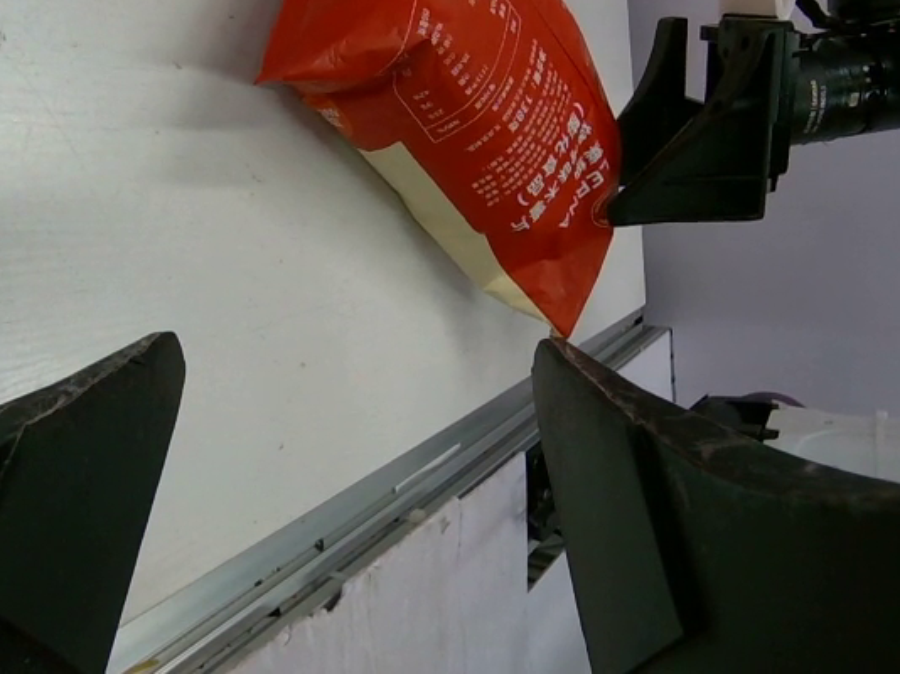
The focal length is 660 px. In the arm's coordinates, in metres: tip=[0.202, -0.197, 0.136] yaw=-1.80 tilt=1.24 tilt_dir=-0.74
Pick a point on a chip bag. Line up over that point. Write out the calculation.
Chip bag: at (427, 32)
Going straight down, the gripper lands at: (72, 343)
Error right in the picture ≈ 0.086 m
Error up in the picture ≈ 0.116 m
Picture right, in the arm's axes = (cos(yaw), sin(yaw)) = (cos(-1.80), sin(-1.80)) = (-0.227, -0.974)
Picture up, in the arm's axes = (-sin(yaw), cos(yaw)) = (0.974, -0.227)
Move = error right × picture right + error up × picture up = 0.086 × (-0.227, -0.974) + 0.116 × (0.974, -0.227) = (0.093, -0.110) m
Target = tip + move = (0.202, -0.197) + (0.093, -0.110) = (0.295, -0.307) m
Length of the move = √(0.093² + (-0.110)²) = 0.144 m
Already lined up (within 0.02 m)? 0.144 ≥ 0.02, so no
